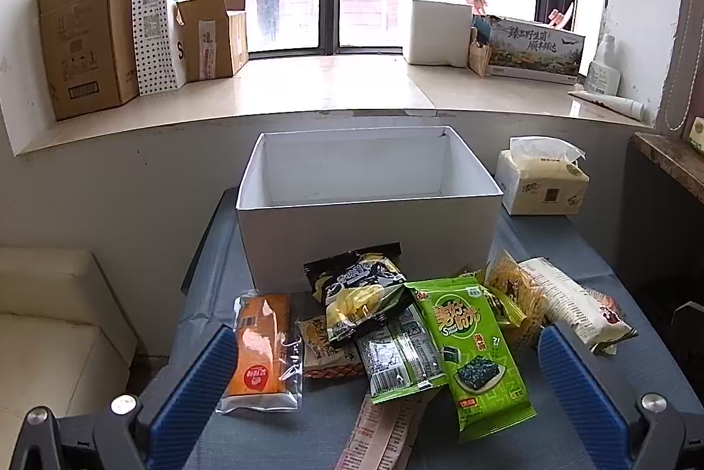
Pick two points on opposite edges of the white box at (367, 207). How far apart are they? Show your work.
True size ≈ 28.0 cm
Edge pixels: (237, 215), (500, 200)
Size in the image = √((500 − 237)² + (215 − 200)²) = 263 px
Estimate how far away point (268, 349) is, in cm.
32.8
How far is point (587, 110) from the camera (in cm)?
70.5
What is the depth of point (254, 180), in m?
0.44
